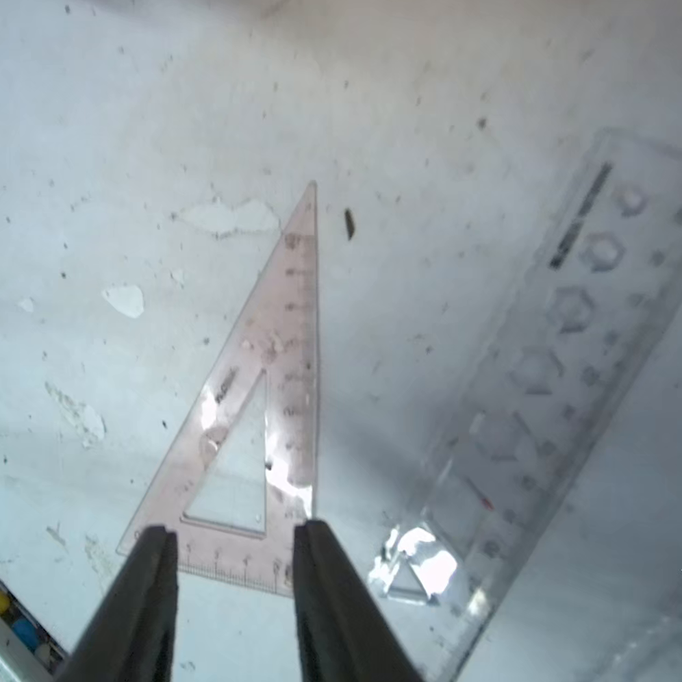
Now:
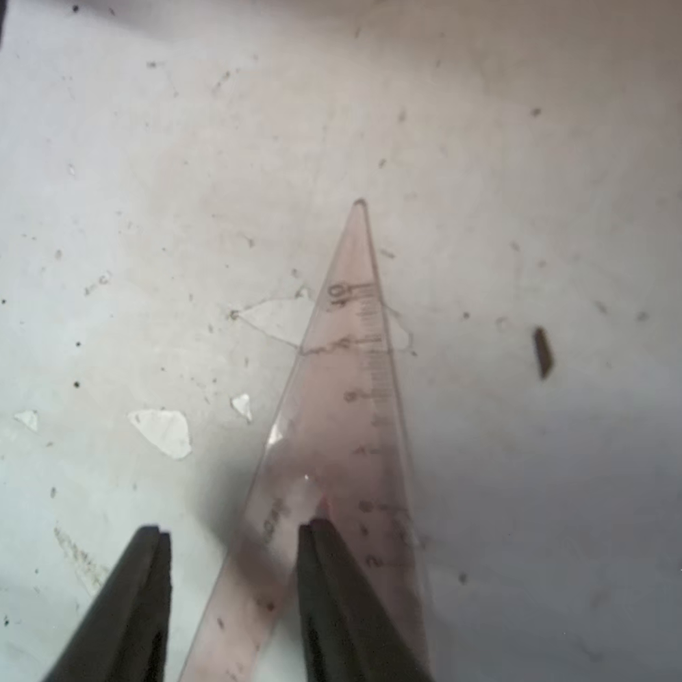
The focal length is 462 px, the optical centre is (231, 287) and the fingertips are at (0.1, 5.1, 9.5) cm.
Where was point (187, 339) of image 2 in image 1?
[143, 235]
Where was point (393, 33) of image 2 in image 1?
[271, 36]
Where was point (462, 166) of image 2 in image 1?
[308, 116]
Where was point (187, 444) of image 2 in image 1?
[141, 306]
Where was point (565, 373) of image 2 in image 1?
[361, 235]
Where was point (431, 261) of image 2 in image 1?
[291, 173]
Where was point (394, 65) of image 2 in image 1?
[271, 55]
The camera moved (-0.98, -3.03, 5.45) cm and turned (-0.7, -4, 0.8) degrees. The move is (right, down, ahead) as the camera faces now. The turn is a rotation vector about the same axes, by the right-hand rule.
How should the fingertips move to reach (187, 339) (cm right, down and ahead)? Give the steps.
In image 1: (143, 235)
Lens distortion: small
Corrected for the turn = (143, 235) rotated by (0.7, 4, -0.8) degrees = (175, 231)
Shift in y = 231 - 339 = -108 px
Pixels from centre = 231 - 287 = -56 px
Depth = (focal length × move down - pixels from centre × move ahead) / shift = (462 × (-3.03) - (-56) × 5.45) / (-108) = (-1399.86 - (-305.2)) / (-108) = -1094.66 / (-108) = 10.1 cm
Right of the camera = (x - centre x) × depth / focal length = (187 - 231) × 10.1 / 462 = -1.0 cm
Down from the camera = (y - centre y) × depth / focal length = (339 - 287) × 10.1 / 462 = 1.1 cm
Offset = (right, down, depth) - fingertips = (-1.0, 1.1, 10.1) - (0.1, 5.1, 9.5) = (-1.1, -4.0, 0.6) cm
If I closed now, would that point be between the fingertips? no
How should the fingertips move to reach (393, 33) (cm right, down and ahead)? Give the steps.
In image 1: (271, 36)
Lens distortion: small
Corrected for the turn = (271, 36) rotated by (0.7, 4, -0.8) degrees = (301, 26)
Shift in x = 301 - 393 = -92 px
Pixels from centre = 301 - 231 = 70 px
Depth = (focal length × move right - pixels from centre × move ahead) / shift = (462 × (-0.98) - 70 × 5.45) / (-92) = (-452.76 - 381.5) / (-92) = -834.26 / (-92) = 9.1 cm
Right of the camera ≈ 3.2 cm
Down from the camera ≈ -4.7 cm
Offset = (right, down, depth) - fingertips = (3.2, -4.7, 9.1) - (0.1, 5.1, 9.5) = (3.1, -9.8, -0.4) cm
If I closed now, would that point be between the fingertips? no
